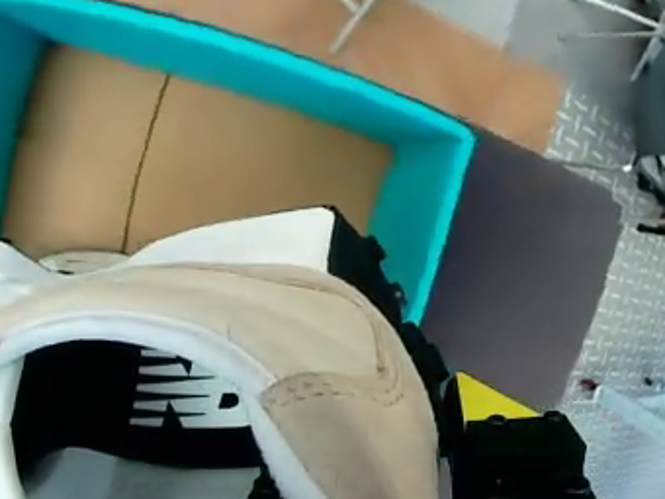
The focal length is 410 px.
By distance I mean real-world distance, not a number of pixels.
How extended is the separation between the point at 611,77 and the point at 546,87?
0.350m

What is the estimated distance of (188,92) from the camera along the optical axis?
0.316 m

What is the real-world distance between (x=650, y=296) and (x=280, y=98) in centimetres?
188.9

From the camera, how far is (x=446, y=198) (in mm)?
230

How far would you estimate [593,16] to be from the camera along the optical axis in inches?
45.42

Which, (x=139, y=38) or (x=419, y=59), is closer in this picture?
(x=139, y=38)

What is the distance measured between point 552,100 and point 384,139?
117.9cm

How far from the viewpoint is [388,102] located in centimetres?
21.4

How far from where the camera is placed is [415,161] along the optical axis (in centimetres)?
29.2

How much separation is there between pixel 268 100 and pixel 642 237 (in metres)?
1.714

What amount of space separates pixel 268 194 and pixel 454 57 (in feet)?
3.379

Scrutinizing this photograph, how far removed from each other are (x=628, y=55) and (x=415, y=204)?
1629 millimetres

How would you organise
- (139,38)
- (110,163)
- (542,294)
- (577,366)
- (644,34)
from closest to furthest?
(139,38) < (110,163) < (542,294) < (644,34) < (577,366)

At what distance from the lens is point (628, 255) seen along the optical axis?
1379 mm

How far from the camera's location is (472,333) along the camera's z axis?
16.28 inches

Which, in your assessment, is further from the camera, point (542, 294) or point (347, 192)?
point (542, 294)

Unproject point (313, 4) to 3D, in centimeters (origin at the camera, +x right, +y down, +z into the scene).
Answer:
(-8.2, -67.0, 100.3)

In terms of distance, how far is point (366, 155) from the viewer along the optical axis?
0.351 meters

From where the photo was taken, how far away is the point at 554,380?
0.450 m

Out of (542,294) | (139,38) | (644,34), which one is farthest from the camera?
(644,34)

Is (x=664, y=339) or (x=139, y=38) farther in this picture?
(x=664, y=339)

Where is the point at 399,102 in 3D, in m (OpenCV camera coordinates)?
(0.035, -0.081, 0.214)

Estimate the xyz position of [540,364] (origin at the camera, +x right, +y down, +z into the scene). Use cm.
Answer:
(24.6, 14.5, 44.0)
